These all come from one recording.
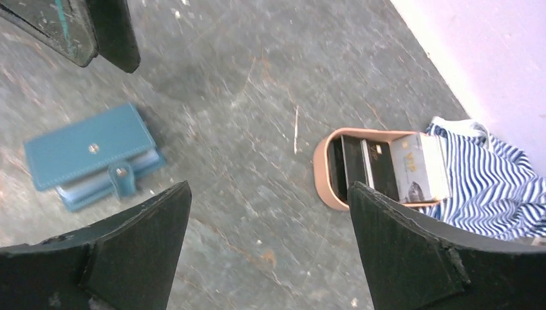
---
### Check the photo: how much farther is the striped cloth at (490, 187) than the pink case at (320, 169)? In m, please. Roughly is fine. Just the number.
0.06

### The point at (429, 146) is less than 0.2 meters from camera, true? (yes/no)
No

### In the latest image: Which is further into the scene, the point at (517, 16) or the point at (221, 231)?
point at (517, 16)

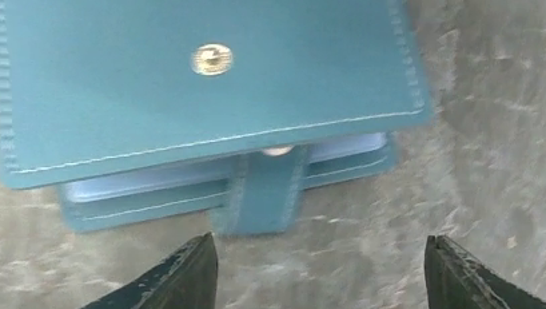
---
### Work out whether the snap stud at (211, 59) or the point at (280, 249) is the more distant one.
point at (280, 249)

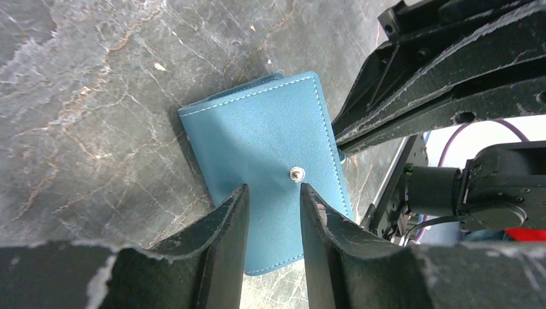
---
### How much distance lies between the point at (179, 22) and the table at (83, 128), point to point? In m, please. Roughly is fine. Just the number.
0.07

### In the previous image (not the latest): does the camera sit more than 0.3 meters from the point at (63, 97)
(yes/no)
No

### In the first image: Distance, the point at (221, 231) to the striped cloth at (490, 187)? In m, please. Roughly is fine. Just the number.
0.39

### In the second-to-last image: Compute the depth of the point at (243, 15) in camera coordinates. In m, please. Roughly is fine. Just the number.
0.15

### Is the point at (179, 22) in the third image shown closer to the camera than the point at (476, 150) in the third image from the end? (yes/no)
Yes

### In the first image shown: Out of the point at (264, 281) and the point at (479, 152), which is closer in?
point at (264, 281)

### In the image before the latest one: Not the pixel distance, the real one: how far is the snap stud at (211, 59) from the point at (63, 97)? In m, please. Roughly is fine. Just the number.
0.04

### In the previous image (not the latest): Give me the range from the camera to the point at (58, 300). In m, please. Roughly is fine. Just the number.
0.18

